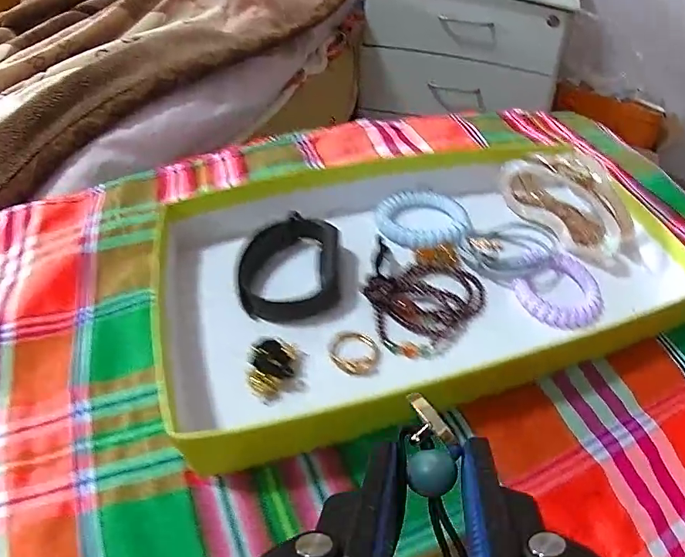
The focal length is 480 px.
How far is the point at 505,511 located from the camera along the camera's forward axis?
0.081m

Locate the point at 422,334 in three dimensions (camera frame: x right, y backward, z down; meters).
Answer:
(0.037, -0.219, 0.026)

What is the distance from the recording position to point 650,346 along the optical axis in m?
0.213

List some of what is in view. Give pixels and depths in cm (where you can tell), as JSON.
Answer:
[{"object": "dark beaded bracelet", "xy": [427, 302]}, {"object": "yellow-green tray", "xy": [358, 418], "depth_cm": 17.0}, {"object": "black band", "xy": [288, 271]}, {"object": "gold ring", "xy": [355, 352]}, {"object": "teal bead", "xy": [433, 472], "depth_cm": 10.4}]

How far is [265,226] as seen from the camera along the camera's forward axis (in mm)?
255

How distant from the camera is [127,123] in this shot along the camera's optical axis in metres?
0.475

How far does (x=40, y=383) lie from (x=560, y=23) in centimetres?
90.0

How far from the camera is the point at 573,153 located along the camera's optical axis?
269 mm

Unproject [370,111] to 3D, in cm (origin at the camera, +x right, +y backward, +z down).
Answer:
(4.9, -95.0, -34.9)

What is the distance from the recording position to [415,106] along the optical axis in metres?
0.912

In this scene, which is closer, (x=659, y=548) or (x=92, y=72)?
(x=659, y=548)

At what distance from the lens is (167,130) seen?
506mm

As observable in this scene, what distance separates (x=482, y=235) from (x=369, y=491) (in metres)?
0.207

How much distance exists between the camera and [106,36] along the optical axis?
81.1 centimetres

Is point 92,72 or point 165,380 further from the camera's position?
point 92,72

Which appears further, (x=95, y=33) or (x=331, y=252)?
(x=95, y=33)

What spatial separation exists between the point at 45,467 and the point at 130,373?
63mm

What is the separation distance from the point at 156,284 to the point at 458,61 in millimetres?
803
